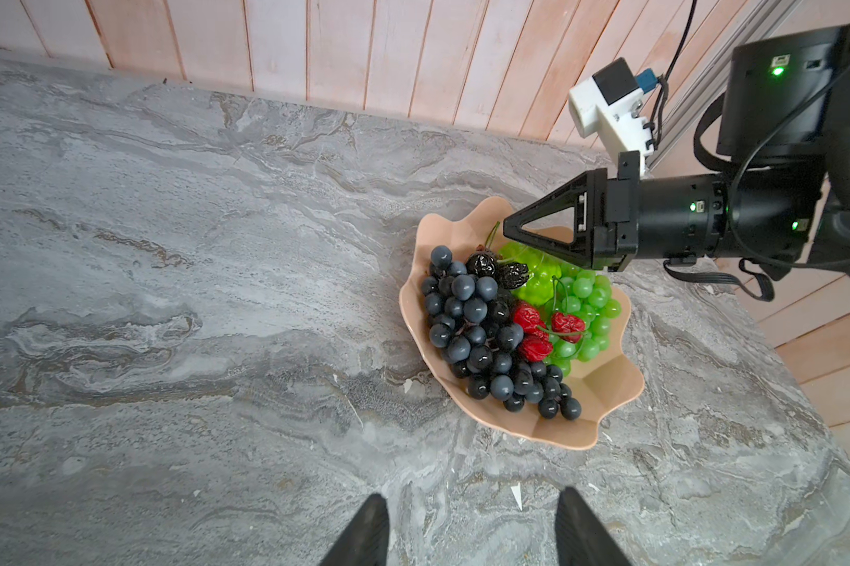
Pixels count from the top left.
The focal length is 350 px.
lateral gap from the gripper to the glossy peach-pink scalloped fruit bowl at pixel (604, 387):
right: 5.2 in
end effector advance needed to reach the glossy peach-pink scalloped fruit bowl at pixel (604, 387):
8.3 in
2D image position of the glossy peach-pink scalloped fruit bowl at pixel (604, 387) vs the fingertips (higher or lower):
higher
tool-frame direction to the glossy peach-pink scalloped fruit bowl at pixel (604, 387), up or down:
down
